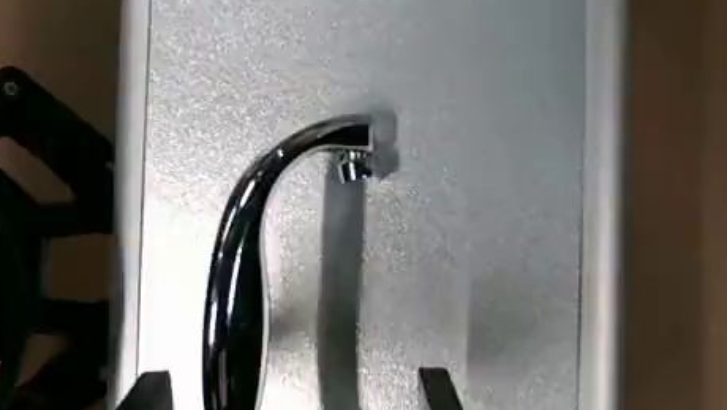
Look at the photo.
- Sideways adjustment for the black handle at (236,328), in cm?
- 1.7 centimetres left.
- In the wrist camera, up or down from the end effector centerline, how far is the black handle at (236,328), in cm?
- 1.3 centimetres up.
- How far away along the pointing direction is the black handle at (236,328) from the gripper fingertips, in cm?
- Approx. 0.8 centimetres.
